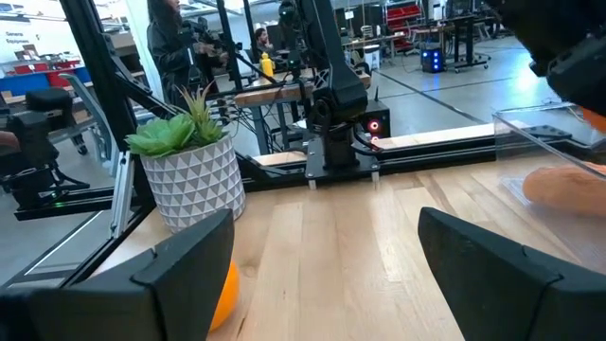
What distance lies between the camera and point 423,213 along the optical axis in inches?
4.17

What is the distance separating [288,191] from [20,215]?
0.528m

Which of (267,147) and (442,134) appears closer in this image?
(442,134)

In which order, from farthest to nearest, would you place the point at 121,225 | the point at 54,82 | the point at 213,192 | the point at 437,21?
the point at 437,21 > the point at 54,82 > the point at 121,225 > the point at 213,192

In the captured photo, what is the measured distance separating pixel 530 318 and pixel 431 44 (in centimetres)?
637.2

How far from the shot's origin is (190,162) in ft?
1.315

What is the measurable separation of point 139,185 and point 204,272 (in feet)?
1.771

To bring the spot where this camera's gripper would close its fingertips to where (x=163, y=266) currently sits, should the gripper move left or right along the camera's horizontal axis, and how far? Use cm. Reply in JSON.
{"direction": "left", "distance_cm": 4.0}

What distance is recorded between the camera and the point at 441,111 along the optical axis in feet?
11.634

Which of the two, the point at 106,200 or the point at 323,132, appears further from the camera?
the point at 106,200

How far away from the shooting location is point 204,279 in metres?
0.080

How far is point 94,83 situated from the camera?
19.27 inches

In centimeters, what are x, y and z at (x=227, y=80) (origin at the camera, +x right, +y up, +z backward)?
(-45.8, 54.4, -190.0)

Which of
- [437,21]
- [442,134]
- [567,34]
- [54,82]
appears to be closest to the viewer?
[567,34]

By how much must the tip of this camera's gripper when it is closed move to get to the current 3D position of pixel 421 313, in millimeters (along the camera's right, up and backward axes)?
(95, -108, -158)

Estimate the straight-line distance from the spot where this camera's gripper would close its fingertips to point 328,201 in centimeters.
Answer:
36.9

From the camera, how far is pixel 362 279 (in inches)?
12.40

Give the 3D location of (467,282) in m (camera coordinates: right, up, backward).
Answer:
(0.044, -0.031, -0.081)

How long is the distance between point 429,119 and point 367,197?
318.7 centimetres

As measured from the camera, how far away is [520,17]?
26.7 cm

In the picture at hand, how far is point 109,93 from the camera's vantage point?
495 millimetres

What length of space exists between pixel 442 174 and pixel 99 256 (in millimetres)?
528

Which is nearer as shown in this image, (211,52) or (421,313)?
(421,313)

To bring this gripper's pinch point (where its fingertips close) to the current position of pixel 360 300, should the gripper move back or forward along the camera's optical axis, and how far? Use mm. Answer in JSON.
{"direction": "forward", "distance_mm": 182}

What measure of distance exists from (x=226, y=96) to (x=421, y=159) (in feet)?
4.967

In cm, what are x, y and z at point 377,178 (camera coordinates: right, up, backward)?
(12.4, -1.7, -50.6)

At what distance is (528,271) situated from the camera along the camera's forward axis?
0.206 feet
